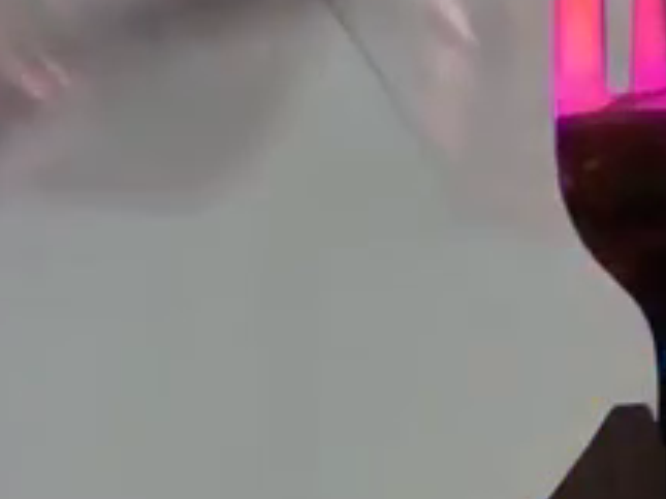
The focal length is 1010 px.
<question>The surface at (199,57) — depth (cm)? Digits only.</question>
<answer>47.3</answer>
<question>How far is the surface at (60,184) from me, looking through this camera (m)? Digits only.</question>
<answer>0.455</answer>
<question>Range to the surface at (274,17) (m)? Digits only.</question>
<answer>0.473</answer>
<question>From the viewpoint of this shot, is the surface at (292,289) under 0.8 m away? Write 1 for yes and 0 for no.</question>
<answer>1</answer>
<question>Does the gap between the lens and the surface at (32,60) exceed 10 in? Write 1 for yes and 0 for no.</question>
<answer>1</answer>
